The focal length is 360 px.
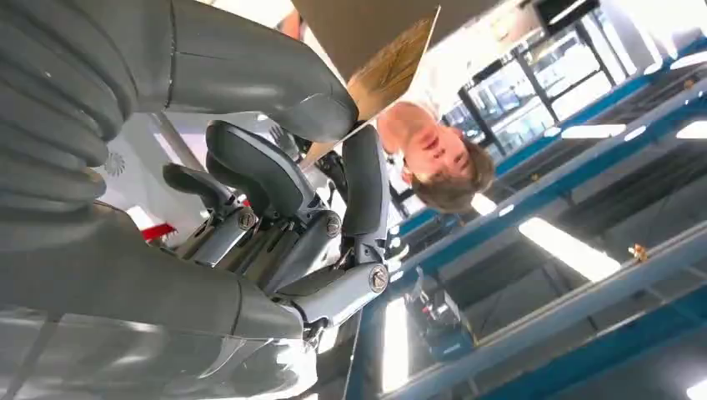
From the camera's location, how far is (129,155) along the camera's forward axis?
1394 mm

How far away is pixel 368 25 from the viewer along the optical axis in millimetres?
358

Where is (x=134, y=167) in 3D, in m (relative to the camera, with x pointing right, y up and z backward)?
(-0.860, 0.137, -1.402)

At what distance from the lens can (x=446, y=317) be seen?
7.753ft

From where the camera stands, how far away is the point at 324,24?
14.47 inches

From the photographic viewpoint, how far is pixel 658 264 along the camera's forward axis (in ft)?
7.374

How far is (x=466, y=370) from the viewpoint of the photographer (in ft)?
7.829

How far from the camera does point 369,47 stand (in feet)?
1.165

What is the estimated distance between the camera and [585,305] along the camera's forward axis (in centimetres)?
229.6

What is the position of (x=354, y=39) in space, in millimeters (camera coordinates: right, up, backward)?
(1, 163, -359)

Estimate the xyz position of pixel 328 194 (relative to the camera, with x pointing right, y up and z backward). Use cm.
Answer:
(-15.0, 4.7, -207.2)

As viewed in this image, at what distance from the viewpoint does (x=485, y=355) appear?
7.758ft
